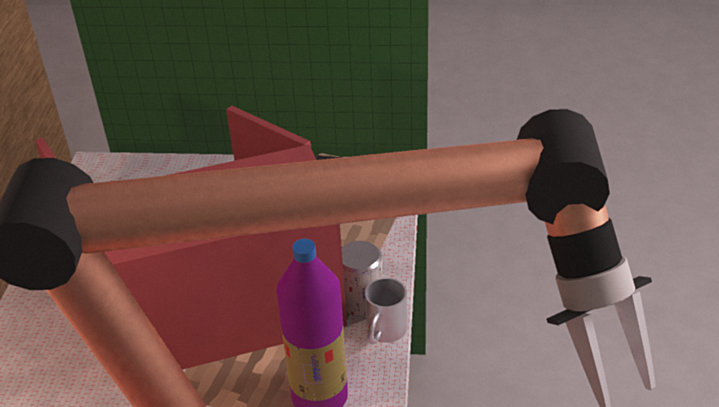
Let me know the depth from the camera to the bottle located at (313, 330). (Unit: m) about 1.29 m
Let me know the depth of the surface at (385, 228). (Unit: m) about 1.74 m
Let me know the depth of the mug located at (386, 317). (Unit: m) about 1.49 m
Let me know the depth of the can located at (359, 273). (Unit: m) about 1.50 m
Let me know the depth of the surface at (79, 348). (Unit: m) about 1.54 m
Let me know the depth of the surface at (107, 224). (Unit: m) about 0.91 m
